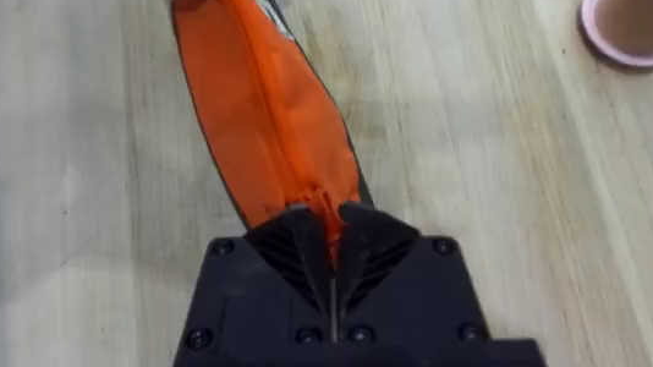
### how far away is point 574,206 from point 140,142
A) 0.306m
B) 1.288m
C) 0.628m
A

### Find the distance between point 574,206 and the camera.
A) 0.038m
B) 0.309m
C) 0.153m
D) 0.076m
B

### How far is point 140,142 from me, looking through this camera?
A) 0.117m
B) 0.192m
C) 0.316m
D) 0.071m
C

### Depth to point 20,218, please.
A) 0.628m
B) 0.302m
B

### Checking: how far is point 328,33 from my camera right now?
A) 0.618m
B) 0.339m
B

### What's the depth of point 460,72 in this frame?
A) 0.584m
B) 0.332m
B

